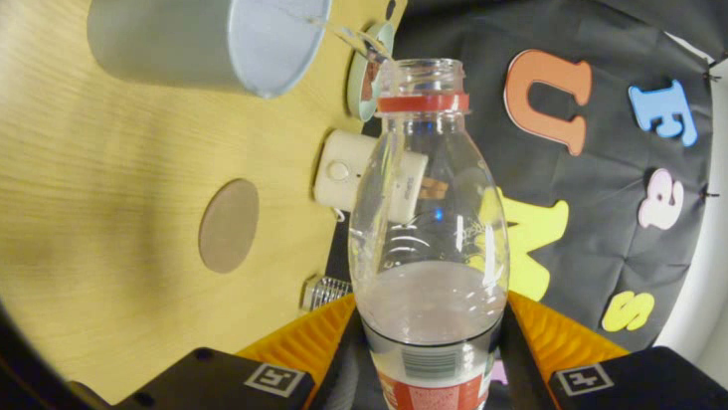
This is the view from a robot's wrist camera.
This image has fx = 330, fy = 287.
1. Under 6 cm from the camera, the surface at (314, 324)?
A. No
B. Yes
A.
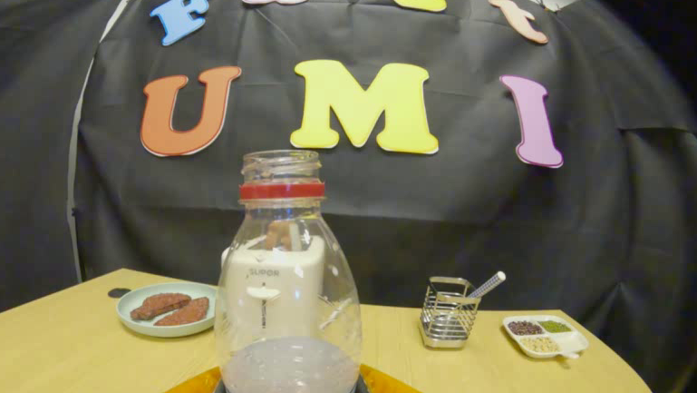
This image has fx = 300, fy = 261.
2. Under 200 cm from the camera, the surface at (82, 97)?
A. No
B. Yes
B.
